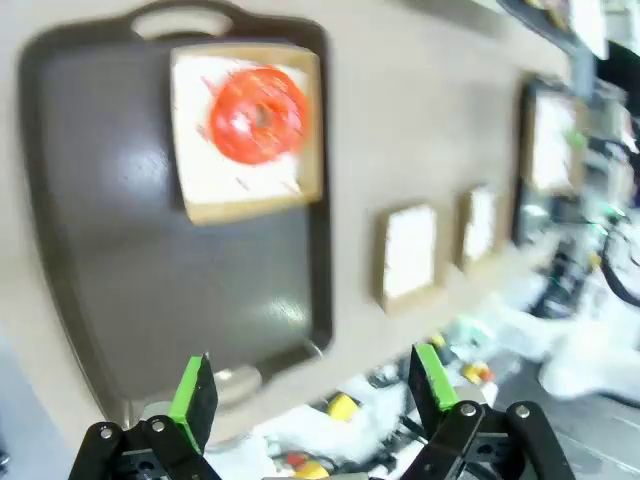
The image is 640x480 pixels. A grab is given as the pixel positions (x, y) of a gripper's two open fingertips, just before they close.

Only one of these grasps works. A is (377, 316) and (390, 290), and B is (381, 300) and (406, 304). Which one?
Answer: A

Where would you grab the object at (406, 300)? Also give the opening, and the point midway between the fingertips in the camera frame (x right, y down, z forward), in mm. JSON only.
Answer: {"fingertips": [[373, 266], [396, 265]], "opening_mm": 44, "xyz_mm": [90, 29, 488]}

